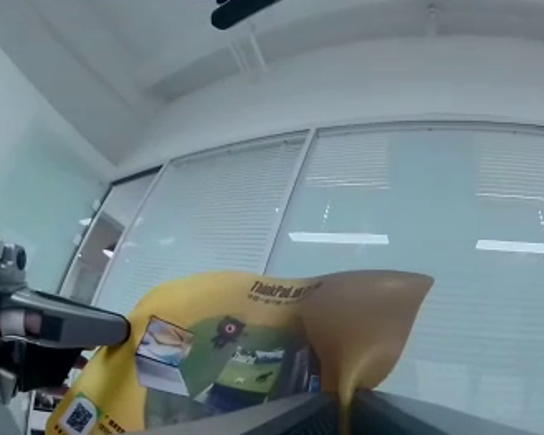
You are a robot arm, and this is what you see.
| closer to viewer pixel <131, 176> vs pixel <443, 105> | pixel <443, 105> |
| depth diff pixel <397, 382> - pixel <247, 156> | -0.73 m |
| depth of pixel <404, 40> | 1.34 m |
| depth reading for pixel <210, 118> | 1.57 m |
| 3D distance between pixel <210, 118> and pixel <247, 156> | 0.58 m |
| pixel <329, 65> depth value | 1.40 m |
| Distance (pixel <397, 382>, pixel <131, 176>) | 1.86 m |
